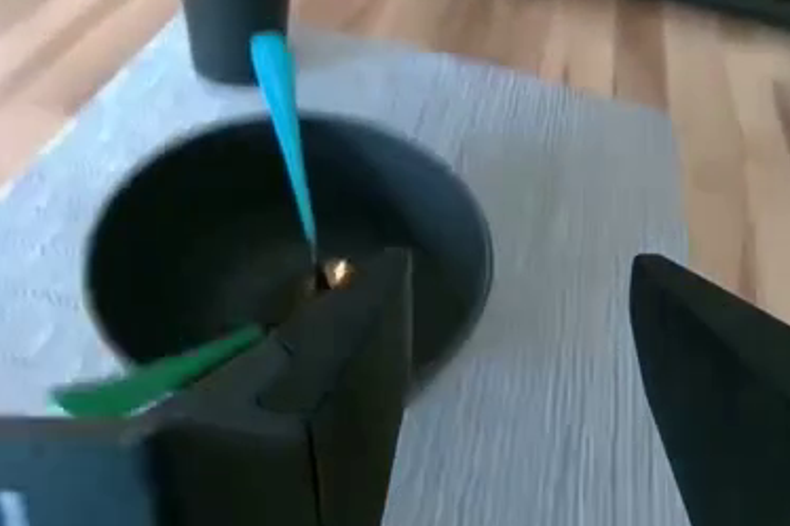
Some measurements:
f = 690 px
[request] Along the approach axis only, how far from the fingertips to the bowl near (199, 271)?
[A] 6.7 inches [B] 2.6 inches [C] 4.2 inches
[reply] [A]
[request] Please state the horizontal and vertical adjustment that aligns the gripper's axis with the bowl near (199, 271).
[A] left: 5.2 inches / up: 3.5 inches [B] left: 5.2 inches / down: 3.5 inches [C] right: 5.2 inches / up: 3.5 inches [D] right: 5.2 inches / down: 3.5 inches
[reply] [B]
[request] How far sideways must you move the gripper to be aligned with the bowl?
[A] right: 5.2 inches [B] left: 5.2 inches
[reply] [B]
